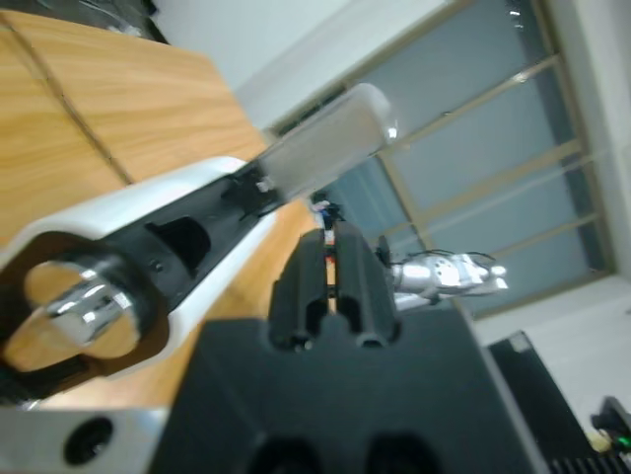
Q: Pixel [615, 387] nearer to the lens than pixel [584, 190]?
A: yes
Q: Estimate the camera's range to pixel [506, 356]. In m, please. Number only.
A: 0.77
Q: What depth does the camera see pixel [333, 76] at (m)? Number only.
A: 1.94
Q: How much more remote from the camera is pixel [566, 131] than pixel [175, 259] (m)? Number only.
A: 1.86
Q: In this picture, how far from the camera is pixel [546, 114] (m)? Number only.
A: 2.00
